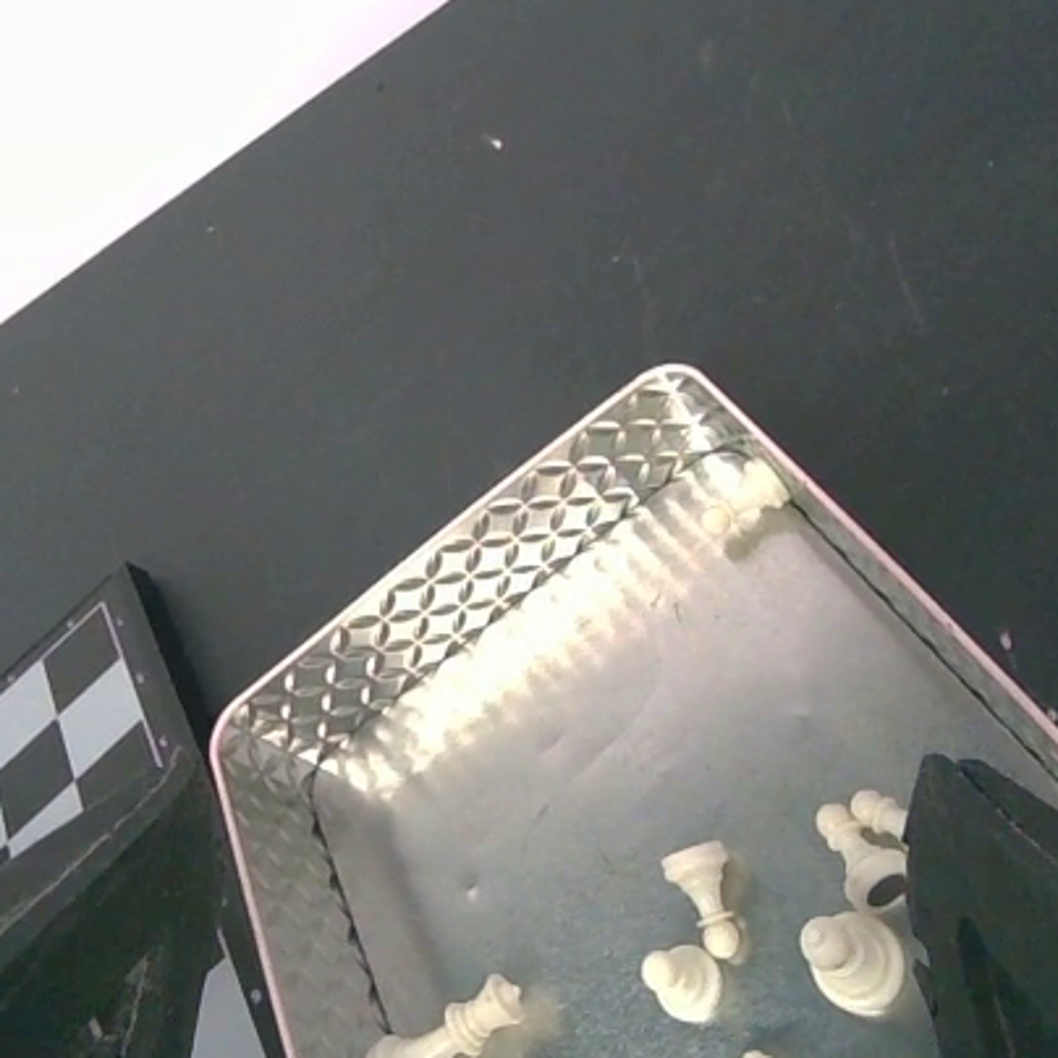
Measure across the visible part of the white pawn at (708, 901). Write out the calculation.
Real size ≈ 2.6 cm
Opposite edges: (690, 847), (727, 958)
Size in pixels = √((727 - 690)² + (958 - 847)²) = 117 px
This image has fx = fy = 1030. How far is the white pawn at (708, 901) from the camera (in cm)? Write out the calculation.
Distance from the camera = focal length × real size / size in pixels = 1030 × 2.6 / 117 = 22.9 cm
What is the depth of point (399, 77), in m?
0.539
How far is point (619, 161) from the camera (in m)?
0.413
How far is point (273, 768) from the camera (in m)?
0.301
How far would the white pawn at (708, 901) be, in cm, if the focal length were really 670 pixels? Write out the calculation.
Distance from the camera = focal length × real size / size in pixels = 670 × 2.6 / 117 = 14.9 cm
